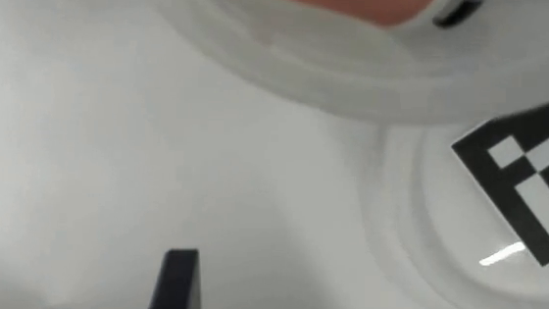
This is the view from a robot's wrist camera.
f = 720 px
Prompt: Checking: how far is the spot at pixel <315, 253> from my camera right now in cm?
Response: 23.1 cm

Prompt: Please tell me the depth of the counter at <68, 145> as seen from the camera. Use cm.
Response: 21.3 cm

Prompt: Is the spot at pixel <276, 23> farther from the camera than the spot at pixel <29, 225>? Reply YES or NO.
Response: NO

Prompt: how far away is the spot at pixel <274, 179> from the camera in this shot
Use cm.
Response: 21.9 cm

Prompt: which is nearer, the spot at pixel <534, 3> or the spot at pixel <248, 188>
Response: the spot at pixel <534, 3>

Prompt: Estimate depth: the spot at pixel <118, 198>. Use cm.
Response: 22.1 cm

